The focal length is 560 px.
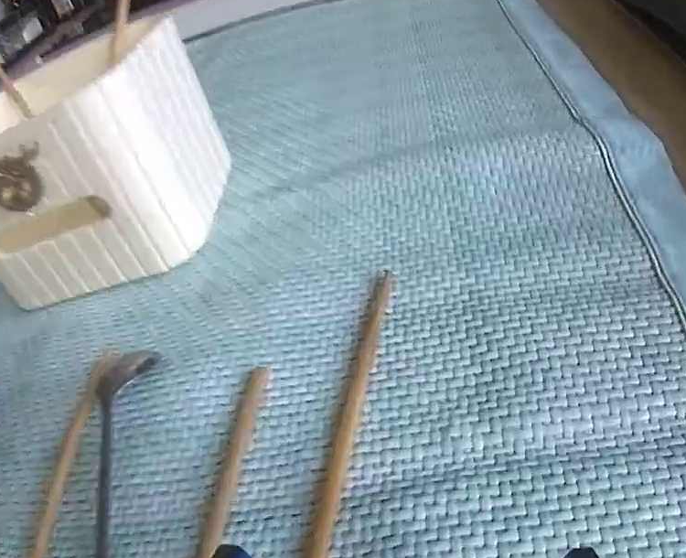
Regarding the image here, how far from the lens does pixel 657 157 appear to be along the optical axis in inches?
11.52

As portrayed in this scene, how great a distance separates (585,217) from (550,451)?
141 millimetres

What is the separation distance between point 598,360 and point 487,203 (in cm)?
11.8

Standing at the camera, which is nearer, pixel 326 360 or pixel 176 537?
pixel 176 537

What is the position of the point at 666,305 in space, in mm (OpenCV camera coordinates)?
(143, 6, 222)

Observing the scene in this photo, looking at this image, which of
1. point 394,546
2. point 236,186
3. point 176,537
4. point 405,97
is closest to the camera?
point 394,546

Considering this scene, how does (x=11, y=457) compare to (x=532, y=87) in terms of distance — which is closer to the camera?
(x=11, y=457)

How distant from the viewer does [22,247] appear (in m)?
0.31

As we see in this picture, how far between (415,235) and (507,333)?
0.280ft

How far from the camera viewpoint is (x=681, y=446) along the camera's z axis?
17.6cm

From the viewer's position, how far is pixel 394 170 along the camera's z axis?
33.3 cm

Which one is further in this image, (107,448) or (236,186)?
(236,186)

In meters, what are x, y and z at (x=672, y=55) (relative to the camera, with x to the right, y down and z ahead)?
(0.272, -0.212, 0.402)

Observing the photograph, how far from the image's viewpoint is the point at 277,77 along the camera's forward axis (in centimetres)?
51.1

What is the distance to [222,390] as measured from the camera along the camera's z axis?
252 mm

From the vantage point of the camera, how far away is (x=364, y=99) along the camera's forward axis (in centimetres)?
43.1

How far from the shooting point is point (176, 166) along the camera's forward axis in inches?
12.37

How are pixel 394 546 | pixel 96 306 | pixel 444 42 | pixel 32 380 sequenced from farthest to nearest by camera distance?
pixel 444 42 > pixel 96 306 > pixel 32 380 > pixel 394 546

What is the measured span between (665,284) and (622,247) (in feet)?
0.10

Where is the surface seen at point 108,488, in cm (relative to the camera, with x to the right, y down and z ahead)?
(-11.1, 9.1, 23.1)

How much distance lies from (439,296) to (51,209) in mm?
221

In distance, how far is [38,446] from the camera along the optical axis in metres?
0.26

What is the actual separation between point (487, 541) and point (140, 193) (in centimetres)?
24.4
